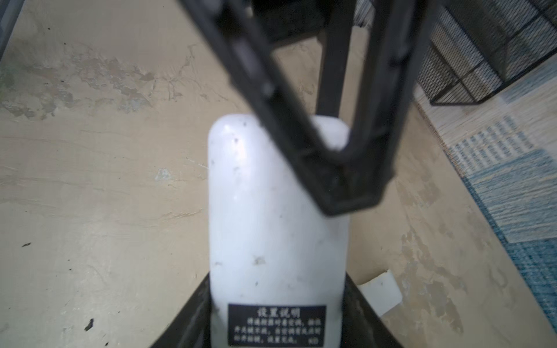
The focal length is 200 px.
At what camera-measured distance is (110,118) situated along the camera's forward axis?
9.83 inches

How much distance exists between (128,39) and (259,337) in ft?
1.364

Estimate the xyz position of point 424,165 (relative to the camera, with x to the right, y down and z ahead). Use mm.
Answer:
(289, -11, 380)

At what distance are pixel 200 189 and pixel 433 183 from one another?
0.406 meters

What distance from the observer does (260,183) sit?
68mm

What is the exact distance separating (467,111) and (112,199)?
62.6 cm

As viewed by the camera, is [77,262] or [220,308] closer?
[220,308]

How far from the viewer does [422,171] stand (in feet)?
1.212

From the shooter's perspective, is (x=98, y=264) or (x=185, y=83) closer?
(x=98, y=264)

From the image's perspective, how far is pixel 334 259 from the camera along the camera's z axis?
2.84 inches

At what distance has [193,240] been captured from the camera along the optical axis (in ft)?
0.714

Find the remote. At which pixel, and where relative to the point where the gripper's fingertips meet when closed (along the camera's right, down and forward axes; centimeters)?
(277, 211), offset (0.2, -3.7, -2.6)

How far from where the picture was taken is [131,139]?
9.66 inches

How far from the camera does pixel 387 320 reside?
0.782ft

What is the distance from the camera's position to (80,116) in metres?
0.241

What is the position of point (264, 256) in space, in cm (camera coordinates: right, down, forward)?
(-0.4, 2.8, 7.0)

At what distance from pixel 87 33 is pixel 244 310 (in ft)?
1.398
